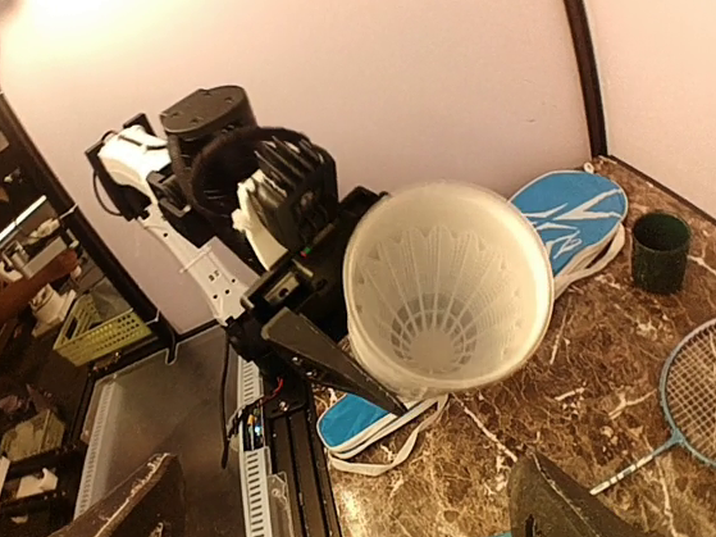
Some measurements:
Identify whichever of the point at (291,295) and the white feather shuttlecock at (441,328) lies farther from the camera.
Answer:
The point at (291,295) is the more distant one.
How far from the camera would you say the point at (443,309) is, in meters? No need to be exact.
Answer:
About 0.15 m.
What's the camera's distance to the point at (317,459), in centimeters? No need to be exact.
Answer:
55 cm.
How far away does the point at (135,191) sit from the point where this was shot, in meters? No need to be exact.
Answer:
About 0.50 m from the camera.
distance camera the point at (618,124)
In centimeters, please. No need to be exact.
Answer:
Estimated at 76 cm.
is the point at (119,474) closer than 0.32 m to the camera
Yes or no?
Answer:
No
